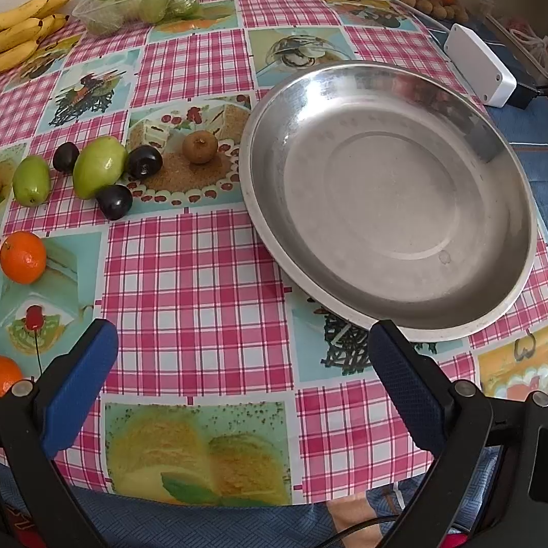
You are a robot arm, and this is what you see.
- What's the minimum gripper opening that fits around the small brown fruit near [201, 145] in metres? Answer in JSON.
- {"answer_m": 0.026}
- What's the camera depth reading for the larger orange near [22, 255] in metres? Answer in JSON.
- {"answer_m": 0.182}
